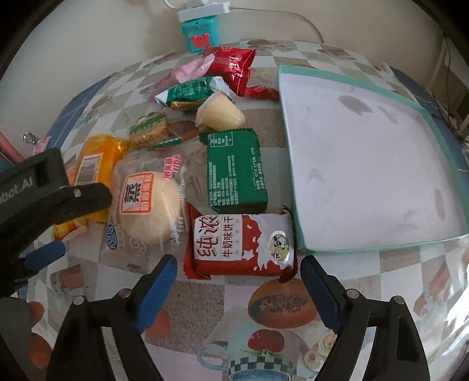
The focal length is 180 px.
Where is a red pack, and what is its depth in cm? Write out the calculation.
Location: (223, 243)
Edge pixels: (187, 241), (293, 246)
Size in pixels = √((293 − 187)² + (246 − 241)²) = 106 px
Physical size ≈ 6.8 cm
Depth = focal length × physical size ÷ size in pixels = 180 × 6.8 ÷ 106 = 11.5 cm
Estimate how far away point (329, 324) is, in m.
0.061
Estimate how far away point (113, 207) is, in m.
0.110
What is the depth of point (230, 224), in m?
0.117
